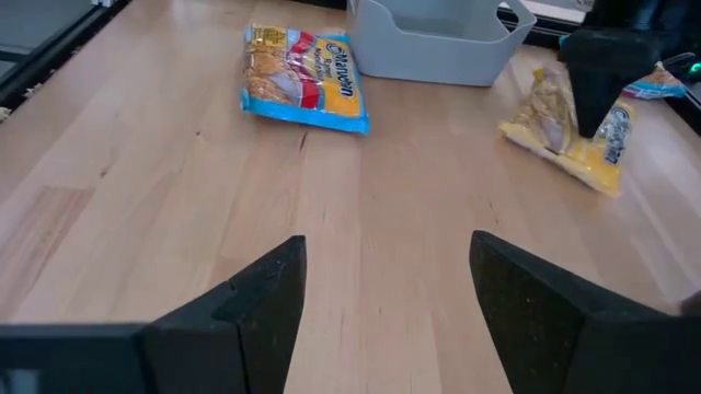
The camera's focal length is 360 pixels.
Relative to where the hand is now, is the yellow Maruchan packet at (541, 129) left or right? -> right
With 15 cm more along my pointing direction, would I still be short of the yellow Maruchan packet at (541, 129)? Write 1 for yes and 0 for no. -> 1
